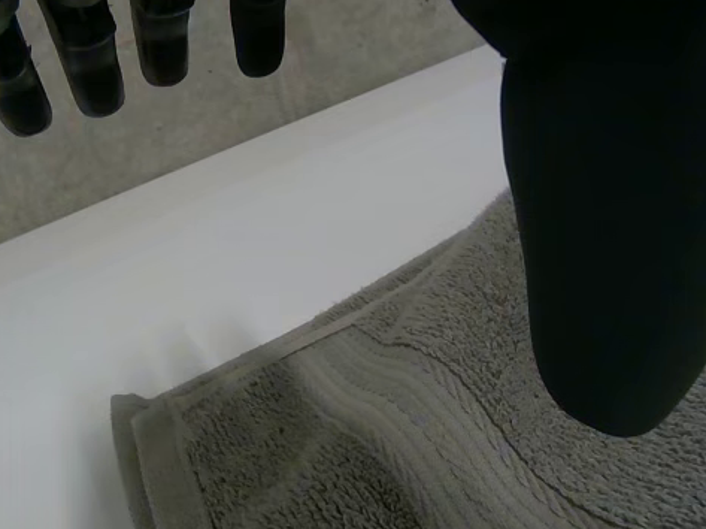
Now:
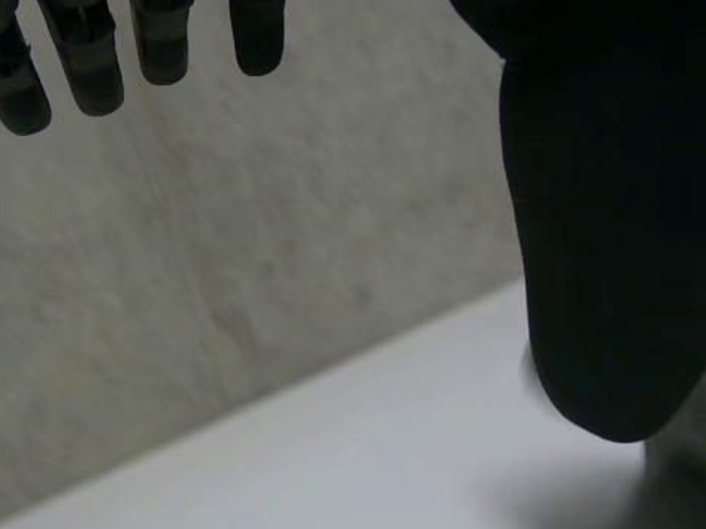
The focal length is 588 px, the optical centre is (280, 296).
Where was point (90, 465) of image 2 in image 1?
[151, 165]
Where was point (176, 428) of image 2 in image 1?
[234, 134]
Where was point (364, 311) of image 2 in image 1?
[427, 24]
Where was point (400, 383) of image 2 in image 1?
[468, 84]
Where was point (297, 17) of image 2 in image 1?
out of view
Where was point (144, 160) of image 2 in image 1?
out of view
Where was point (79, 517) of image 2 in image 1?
[151, 200]
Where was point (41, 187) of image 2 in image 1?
out of view
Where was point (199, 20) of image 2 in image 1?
out of view
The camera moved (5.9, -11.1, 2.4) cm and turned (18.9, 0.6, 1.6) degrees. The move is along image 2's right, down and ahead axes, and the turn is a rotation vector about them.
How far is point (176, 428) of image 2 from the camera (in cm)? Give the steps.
Same point in image 1: (234, 134)
Lens distortion: small
With the camera's turn undone = (234, 134) rotated by (-18.9, -0.6, -1.6) degrees = (228, 333)
Disparity in y = 333 − 428 = -95 px
Pixels from centre = 333 − 296 = 37 px
Depth = (focal length × move down − pixels from centre × move ahead) ÷ disparity = (588 × (-11.1) − 37 × 2.4) ÷ (-95) = (-6526.8 − 88.8) ÷ (-95) = -6615.6 ÷ (-95) = 69.6 cm
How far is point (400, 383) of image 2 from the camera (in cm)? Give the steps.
Same point in image 1: (468, 84)
Lens distortion: small
With the camera's turn undone = (468, 84) rotated by (-18.9, -0.6, -1.6) degrees = (447, 282)
Disparity in y = 282 − 383 = -101 px
Pixels from centre = 282 − 296 = -14 px
Depth = (focal length × move down − pixels from centre × move ahead) ÷ disparity = (588 × (-11.1) − (-14) × 2.4) ÷ (-101) = (-6526.8 − (-33.6)) ÷ (-101) = -6493.2 ÷ (-101) = 64.3 cm
